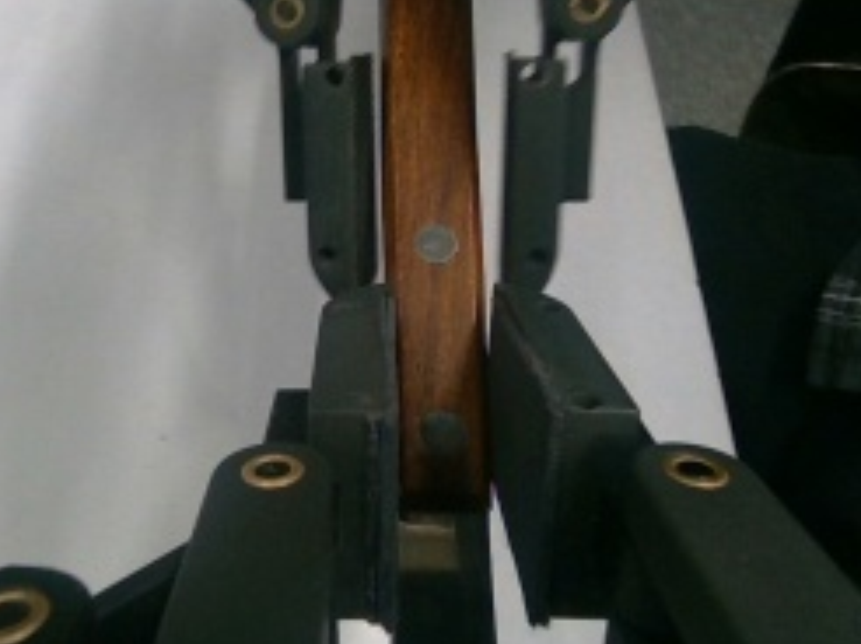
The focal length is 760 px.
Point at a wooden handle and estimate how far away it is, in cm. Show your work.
Location: (428, 152)
Endpoints: (388, 228), (479, 224)
Span in the image = √((479 - 388)² + (228 - 224)²) = 91 px
Real span ≈ 1.2 cm
Depth = focal length · real span / span in the image = 760 · 1.2 / 91 = 10.0 cm
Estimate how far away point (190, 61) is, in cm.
21.6
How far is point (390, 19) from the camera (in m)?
0.106
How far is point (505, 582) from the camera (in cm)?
15.8
